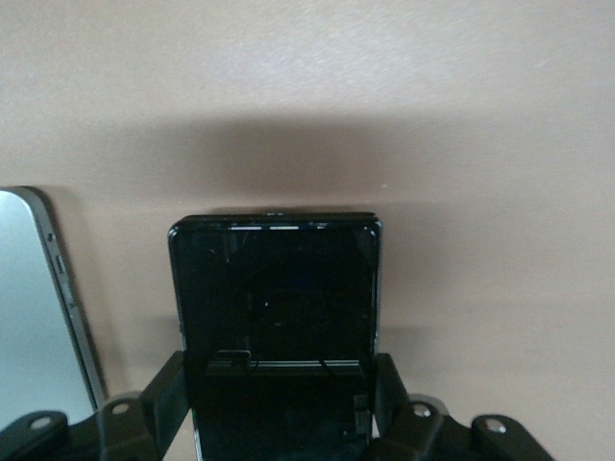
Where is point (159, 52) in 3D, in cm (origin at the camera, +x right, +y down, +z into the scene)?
(-5.5, -6.5, 13.4)

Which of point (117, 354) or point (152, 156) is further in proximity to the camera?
point (117, 354)

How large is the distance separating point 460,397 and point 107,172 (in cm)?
18.5

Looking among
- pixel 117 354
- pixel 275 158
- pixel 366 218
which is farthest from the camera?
pixel 117 354

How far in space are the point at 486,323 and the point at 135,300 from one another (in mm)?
155

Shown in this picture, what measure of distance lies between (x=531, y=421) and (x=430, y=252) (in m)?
0.10

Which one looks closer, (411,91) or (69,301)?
(411,91)

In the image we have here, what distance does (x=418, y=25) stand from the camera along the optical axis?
0.416 ft

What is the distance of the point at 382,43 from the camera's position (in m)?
0.13

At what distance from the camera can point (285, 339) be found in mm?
131

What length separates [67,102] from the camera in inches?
5.53

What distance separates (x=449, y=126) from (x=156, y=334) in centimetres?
15.4

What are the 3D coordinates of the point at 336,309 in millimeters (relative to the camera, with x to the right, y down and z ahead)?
(9, 27, 128)

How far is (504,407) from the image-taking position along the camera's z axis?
0.572 ft

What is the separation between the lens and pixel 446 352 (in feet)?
0.55

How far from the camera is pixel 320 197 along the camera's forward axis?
0.484 ft

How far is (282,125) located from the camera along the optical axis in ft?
0.46

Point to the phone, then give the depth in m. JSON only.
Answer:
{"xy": [276, 288], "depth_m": 0.126}
